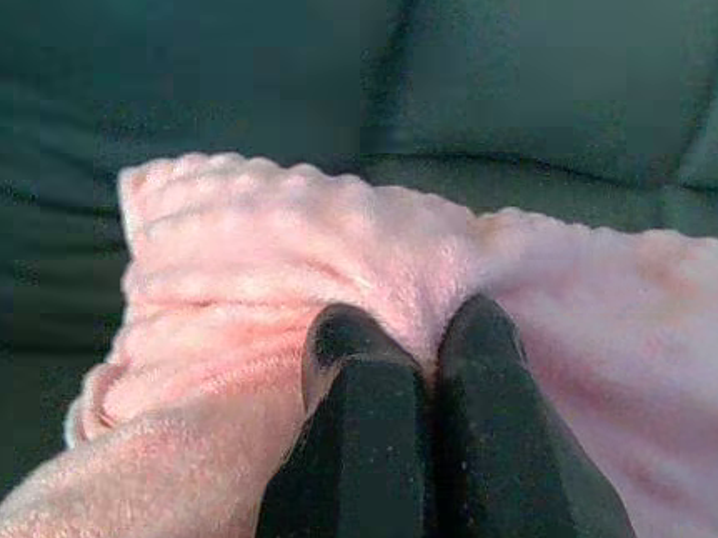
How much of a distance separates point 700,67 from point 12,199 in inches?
34.53

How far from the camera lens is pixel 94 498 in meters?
0.09

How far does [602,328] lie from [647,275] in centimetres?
2.8

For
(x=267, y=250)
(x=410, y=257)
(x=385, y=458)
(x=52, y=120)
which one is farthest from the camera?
(x=52, y=120)

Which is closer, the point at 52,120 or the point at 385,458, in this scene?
the point at 385,458

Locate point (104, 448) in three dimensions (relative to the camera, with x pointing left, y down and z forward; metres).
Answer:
(0.036, 0.026, 0.095)

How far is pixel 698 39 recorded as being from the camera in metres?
0.92

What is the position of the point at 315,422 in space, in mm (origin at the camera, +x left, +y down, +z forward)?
(4, 16, 69)

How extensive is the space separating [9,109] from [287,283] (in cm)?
53.1

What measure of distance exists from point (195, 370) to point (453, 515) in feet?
0.24

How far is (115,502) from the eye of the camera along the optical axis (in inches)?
3.37

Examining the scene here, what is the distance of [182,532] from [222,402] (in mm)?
27

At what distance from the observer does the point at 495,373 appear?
7.3 cm

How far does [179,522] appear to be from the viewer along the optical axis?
8.3 cm

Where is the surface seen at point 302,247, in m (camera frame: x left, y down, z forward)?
(0.010, -0.004, 0.125)

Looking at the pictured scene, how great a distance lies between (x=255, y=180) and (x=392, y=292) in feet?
0.23

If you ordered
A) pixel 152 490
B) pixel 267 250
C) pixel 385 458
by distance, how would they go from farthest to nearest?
1. pixel 267 250
2. pixel 152 490
3. pixel 385 458

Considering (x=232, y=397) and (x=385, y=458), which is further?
(x=232, y=397)

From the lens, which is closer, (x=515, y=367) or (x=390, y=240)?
(x=515, y=367)

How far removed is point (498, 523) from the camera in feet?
0.19

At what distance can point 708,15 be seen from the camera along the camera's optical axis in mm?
926

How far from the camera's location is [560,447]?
64 mm

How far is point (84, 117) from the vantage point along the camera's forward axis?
577 mm
